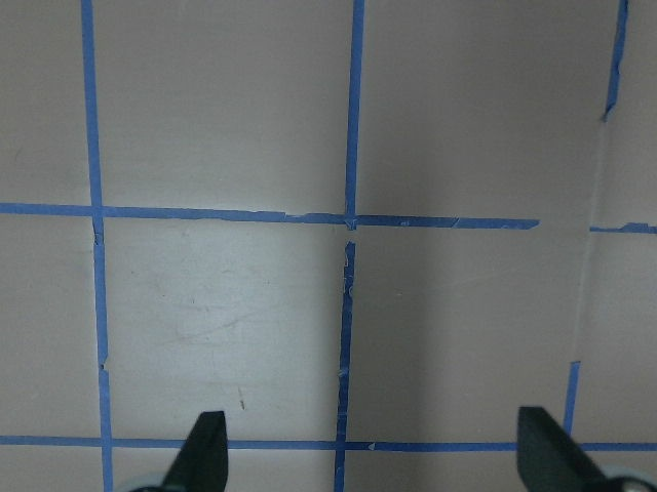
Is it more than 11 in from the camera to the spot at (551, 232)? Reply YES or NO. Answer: YES
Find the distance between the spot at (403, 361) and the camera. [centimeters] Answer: 48.8 cm
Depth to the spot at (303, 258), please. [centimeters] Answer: 46.7 cm
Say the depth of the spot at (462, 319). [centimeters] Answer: 48.3 cm
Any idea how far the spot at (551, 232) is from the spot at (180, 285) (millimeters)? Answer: 370 mm
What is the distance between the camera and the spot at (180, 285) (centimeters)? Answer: 46.6 cm
